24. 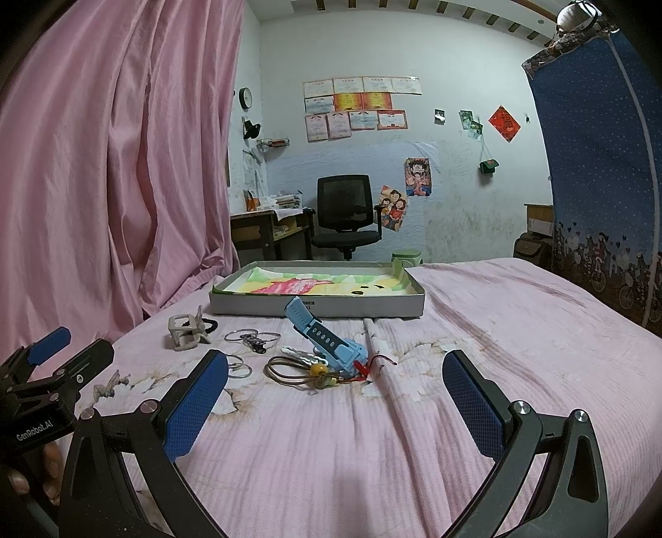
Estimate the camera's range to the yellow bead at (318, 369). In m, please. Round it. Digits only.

0.24

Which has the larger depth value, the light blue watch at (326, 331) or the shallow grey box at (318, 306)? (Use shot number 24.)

shallow grey box

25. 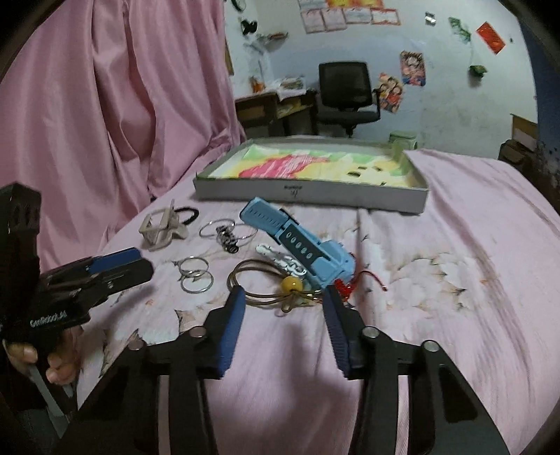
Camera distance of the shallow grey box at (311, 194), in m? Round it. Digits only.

0.27

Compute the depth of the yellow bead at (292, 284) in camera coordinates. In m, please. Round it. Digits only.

0.17

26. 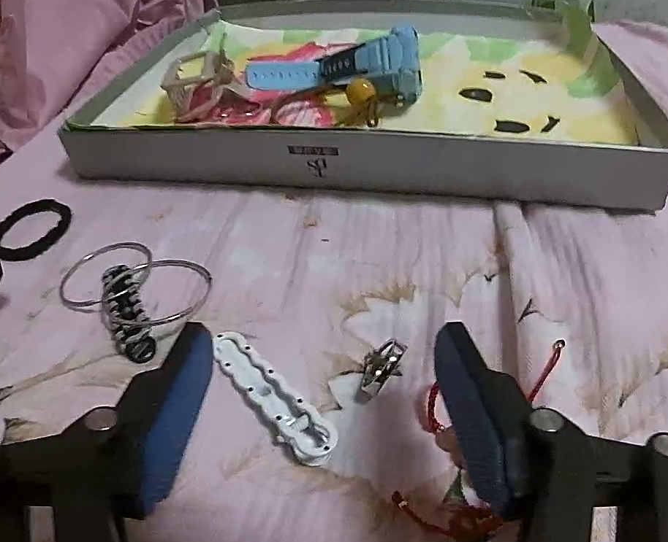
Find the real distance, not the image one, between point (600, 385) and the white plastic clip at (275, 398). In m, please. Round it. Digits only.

0.10

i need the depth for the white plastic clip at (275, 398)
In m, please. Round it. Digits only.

0.14

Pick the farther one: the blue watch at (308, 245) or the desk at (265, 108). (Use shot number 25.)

desk

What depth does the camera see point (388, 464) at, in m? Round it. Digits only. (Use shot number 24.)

0.13

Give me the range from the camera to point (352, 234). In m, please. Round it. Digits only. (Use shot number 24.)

1.88

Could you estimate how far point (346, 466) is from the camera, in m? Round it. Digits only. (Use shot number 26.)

0.12

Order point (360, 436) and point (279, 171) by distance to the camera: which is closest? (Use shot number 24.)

point (360, 436)

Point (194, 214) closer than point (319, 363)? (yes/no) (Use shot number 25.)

No.

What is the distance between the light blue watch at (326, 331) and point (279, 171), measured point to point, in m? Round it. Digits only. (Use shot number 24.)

2.24

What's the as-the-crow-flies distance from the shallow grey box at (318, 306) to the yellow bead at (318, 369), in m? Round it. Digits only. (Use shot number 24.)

0.14

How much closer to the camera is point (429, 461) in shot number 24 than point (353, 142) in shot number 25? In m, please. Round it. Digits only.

0.31

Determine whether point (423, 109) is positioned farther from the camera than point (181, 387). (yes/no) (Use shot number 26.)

Yes.

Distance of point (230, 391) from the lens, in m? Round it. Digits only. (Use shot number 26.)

0.14

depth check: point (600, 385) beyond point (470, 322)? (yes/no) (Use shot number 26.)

No.

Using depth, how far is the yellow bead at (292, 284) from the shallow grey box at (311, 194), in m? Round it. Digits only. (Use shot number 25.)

0.14

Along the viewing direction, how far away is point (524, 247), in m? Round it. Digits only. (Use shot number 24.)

1.24

